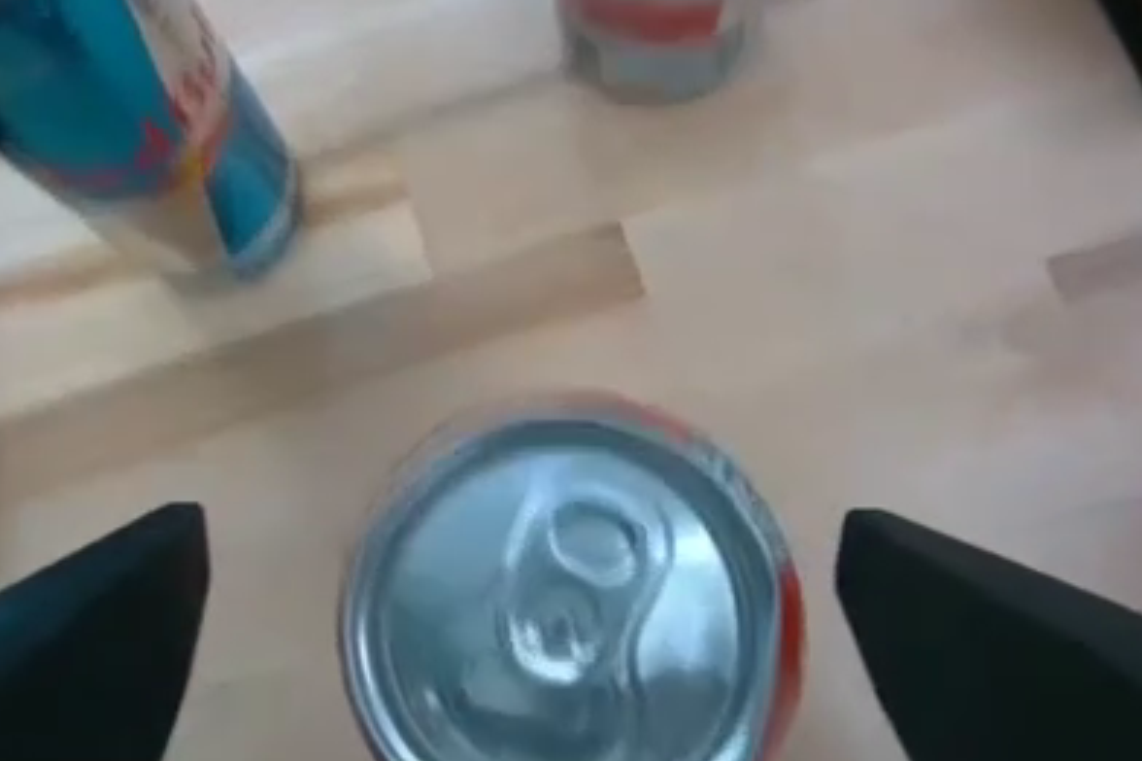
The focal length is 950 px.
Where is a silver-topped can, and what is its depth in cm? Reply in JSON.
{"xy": [578, 622], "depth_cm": 12.2}
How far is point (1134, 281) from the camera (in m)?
0.232
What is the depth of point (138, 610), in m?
0.086
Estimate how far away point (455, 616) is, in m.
0.124
